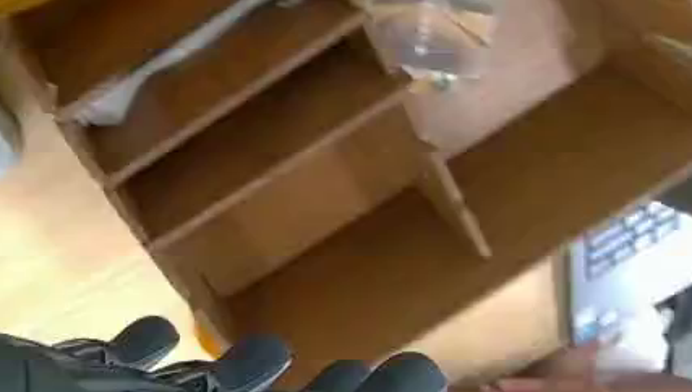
Query: From the camera, how far is the point at (365,229)?
Result: 30.4 cm
Query: Determine the distance from the point at (691,135) to the point at (245,33).
Result: 17.3 cm
Query: how far away is the point at (245,33) from the camera in this shot
Result: 24.0 cm
Query: Depth of the point at (543,148) from the viewer?
Result: 30.3 cm
Query: the camera and the point at (8,224) more than 43 cm apart? Return a boolean.
Result: false
Query: How far is the point at (8,224) located from the point at (336,243)?
Result: 15.7 cm
Query: Depth of the point at (636,247) from the viewer?
Result: 56.7 cm
Query: How far off is the point at (336,243) from whoever took this picture?
Result: 30.5 cm
